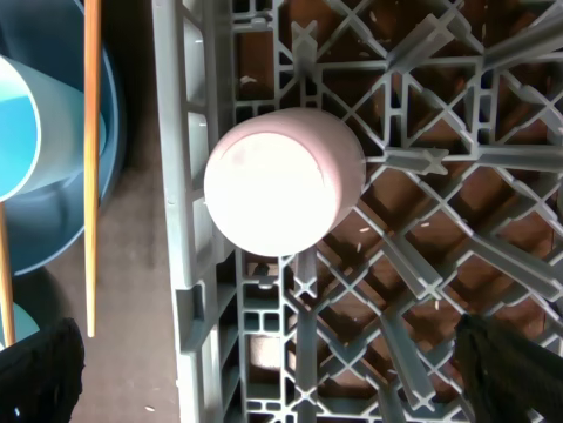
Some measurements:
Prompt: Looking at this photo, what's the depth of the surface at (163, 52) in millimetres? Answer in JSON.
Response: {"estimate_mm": 146}

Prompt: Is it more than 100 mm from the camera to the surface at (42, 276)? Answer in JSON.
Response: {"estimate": true}

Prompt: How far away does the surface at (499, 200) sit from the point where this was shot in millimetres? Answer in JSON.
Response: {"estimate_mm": 244}

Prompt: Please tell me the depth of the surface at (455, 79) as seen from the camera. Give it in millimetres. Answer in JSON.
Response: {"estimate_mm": 228}

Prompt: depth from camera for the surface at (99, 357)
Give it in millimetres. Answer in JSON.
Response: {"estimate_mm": 282}

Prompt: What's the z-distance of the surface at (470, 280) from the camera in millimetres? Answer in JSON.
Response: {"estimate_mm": 254}

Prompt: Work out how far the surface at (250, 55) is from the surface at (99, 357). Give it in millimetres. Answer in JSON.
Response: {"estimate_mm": 245}

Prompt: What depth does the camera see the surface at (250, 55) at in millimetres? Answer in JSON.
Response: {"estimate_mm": 236}

